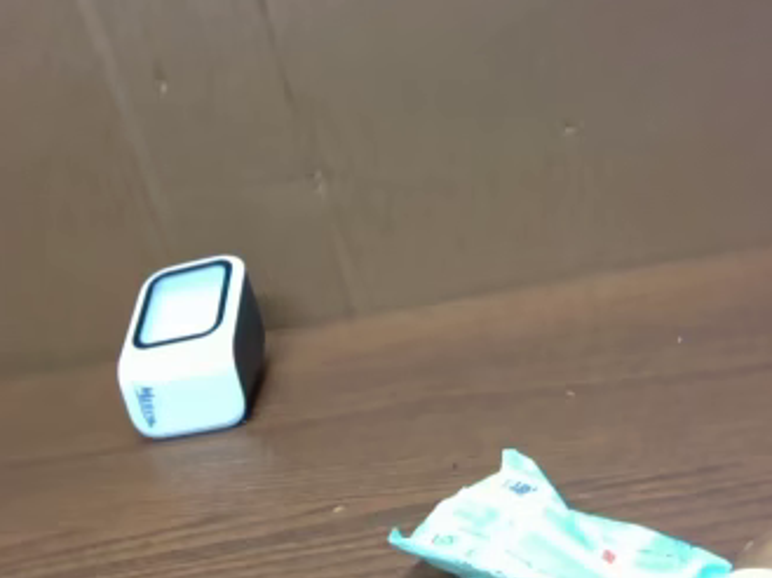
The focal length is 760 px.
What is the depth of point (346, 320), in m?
0.654
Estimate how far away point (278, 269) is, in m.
0.662
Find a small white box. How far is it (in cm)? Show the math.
Location: (193, 344)
Endpoints: (120, 362), (263, 333)
Span in pixels = √((263 - 120)² + (362 - 333)²) = 146 px
True span ≈ 10.8 cm
Depth = focal length · true span / span in pixels = 760 · 10.8 / 146 = 56.2 cm
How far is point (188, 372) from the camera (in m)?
0.524
